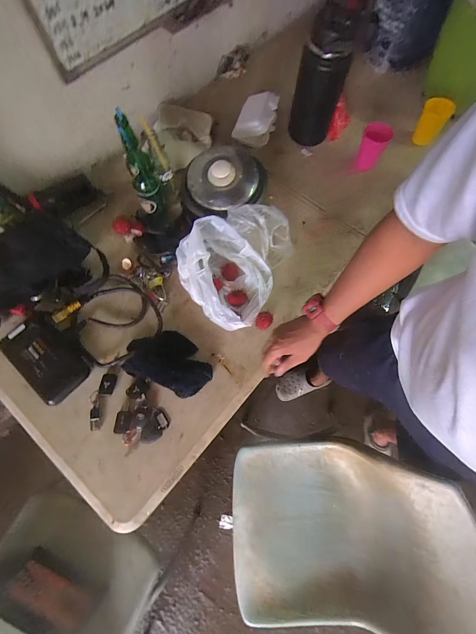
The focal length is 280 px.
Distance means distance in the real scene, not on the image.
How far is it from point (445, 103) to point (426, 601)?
4.121 ft

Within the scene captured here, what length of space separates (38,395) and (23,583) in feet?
1.636

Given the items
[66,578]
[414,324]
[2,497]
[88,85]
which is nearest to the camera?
[414,324]

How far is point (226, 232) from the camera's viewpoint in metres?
0.676

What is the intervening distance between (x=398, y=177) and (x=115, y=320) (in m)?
0.890

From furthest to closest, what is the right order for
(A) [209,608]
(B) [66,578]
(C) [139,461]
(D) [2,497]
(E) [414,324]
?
(D) [2,497] → (A) [209,608] → (B) [66,578] → (C) [139,461] → (E) [414,324]

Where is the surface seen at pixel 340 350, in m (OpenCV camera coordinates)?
(0.279, 0.089, 0.750)

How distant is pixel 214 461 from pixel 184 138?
124.9 centimetres

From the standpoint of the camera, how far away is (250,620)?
75.2 cm

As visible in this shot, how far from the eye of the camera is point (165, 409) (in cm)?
64.9

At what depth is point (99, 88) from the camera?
695mm

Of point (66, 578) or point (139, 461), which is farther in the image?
point (66, 578)

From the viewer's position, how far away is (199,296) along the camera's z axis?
0.650m

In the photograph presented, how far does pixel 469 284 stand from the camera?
0.839 ft

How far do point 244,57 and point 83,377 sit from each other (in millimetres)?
1128

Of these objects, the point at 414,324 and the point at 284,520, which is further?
the point at 284,520

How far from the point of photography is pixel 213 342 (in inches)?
27.22

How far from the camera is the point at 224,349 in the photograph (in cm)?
68.2

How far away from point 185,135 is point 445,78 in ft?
2.451

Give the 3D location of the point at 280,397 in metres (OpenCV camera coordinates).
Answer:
(0.198, 0.372, 1.298)

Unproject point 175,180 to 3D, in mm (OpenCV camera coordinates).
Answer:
(-182, -405, 826)

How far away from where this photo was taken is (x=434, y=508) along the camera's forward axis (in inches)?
23.91
